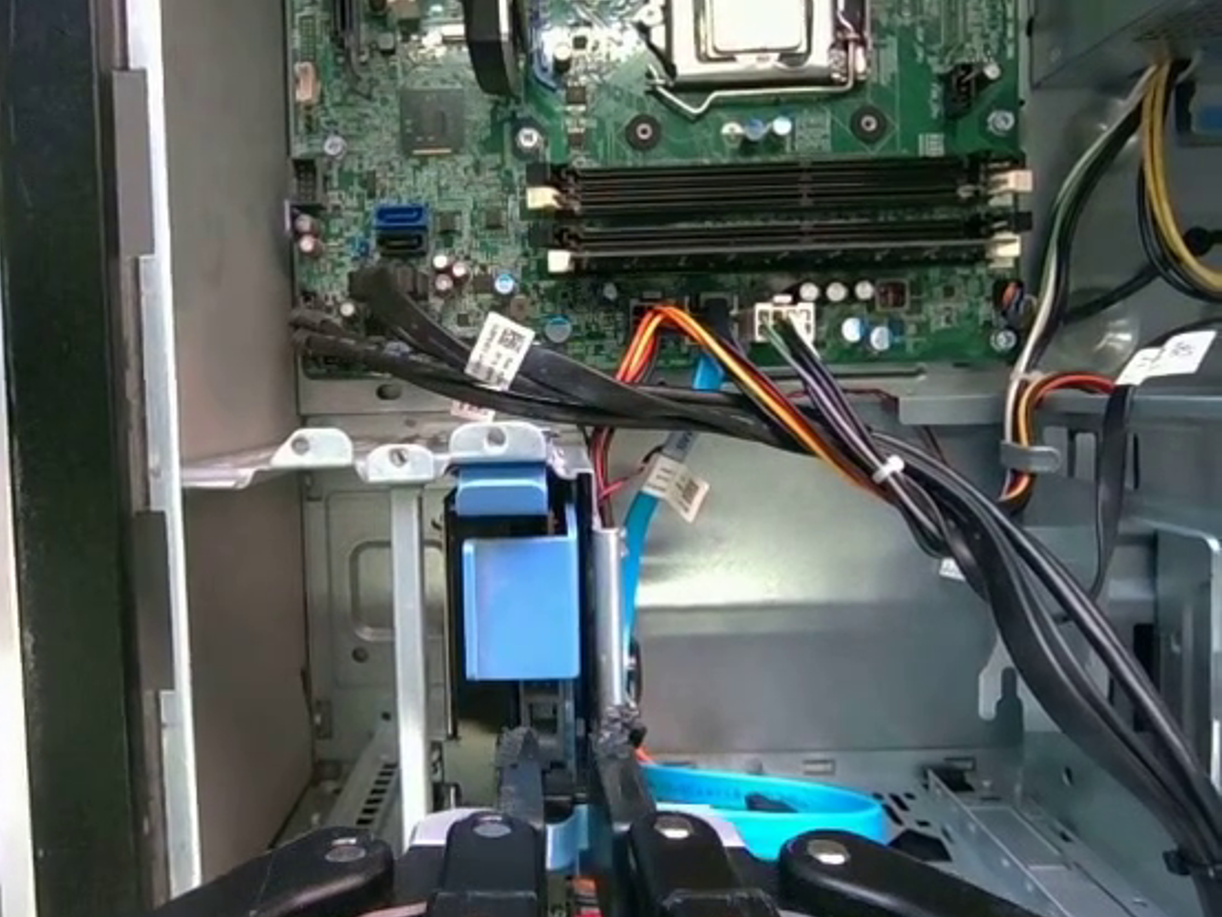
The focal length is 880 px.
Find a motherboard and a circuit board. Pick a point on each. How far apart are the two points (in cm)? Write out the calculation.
Motherboard: pixel (591, 104), depth ≈ 29.4 cm
Circuit board: pixel (394, 127), depth ≈ 29.7 cm
Difference across the image ≈ 6.7 cm
Depth difference = 29.7 − 29.4 = 0.3 cm
Distance = √(difference across the image² + depth difference²) = √(6.7² + 0.3²) = 6.7 cm
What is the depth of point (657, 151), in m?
0.294
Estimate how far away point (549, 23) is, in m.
0.294
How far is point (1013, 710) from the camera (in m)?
0.311
